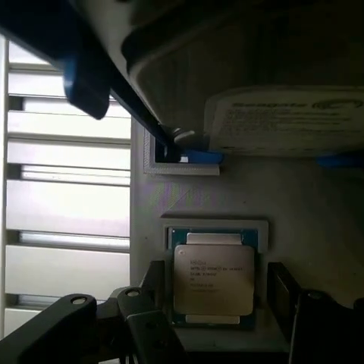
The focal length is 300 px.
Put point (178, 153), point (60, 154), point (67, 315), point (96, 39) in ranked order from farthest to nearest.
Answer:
1. point (60, 154)
2. point (178, 153)
3. point (67, 315)
4. point (96, 39)

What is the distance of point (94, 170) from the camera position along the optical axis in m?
0.176

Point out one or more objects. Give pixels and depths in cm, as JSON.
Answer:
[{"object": "cpu", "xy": [212, 277], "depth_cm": 15.3}, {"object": "pale recessed holder", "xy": [213, 226], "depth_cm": 15.6}]

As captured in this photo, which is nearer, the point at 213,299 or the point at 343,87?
the point at 343,87

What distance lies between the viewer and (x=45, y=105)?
177mm

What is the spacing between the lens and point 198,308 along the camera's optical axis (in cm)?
15.3

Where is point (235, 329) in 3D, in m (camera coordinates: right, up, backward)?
(0.029, -0.081, -0.161)

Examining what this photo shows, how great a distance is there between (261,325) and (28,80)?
19.4 centimetres

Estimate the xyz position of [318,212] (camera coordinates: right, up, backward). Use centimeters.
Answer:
(7.5, -1.7, -16.1)

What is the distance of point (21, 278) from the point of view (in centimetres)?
18.2

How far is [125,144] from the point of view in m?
0.173

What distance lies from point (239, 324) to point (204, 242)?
49 mm

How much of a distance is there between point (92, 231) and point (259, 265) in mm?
98

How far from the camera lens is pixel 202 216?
0.541 ft

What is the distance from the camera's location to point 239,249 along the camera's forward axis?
152mm

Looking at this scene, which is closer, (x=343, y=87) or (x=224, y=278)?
(x=343, y=87)

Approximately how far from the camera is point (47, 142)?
17.7 centimetres

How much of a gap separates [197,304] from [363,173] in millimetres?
113
